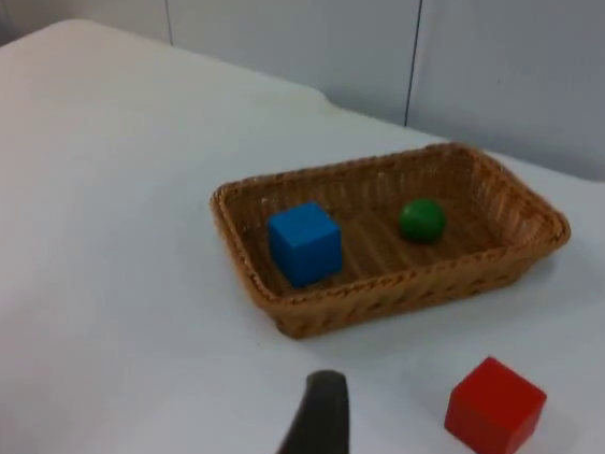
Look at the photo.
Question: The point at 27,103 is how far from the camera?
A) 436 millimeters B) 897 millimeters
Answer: B

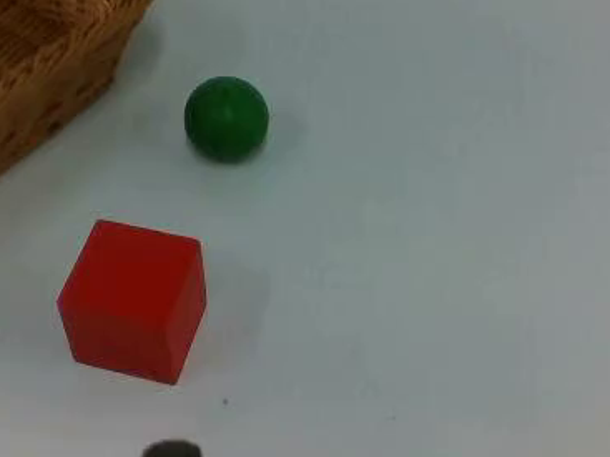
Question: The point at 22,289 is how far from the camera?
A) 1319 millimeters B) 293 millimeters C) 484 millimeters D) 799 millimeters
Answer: C

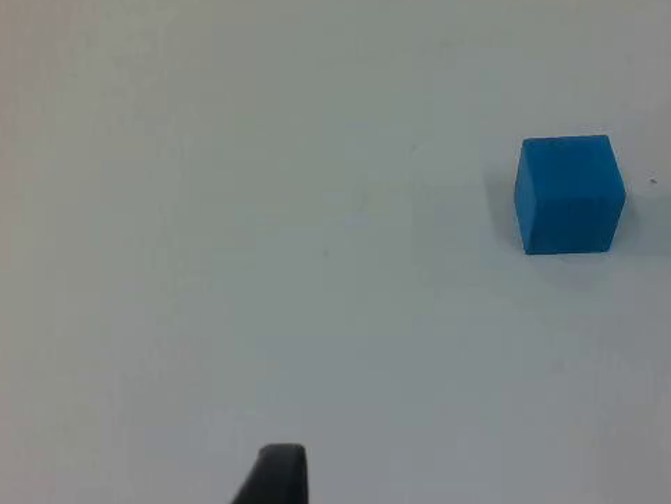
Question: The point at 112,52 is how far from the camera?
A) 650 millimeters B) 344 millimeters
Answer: A

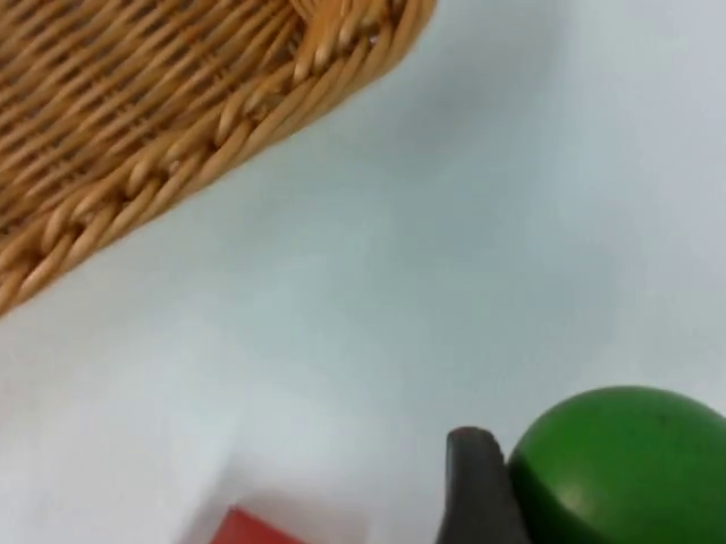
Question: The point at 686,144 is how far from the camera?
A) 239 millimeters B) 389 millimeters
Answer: A

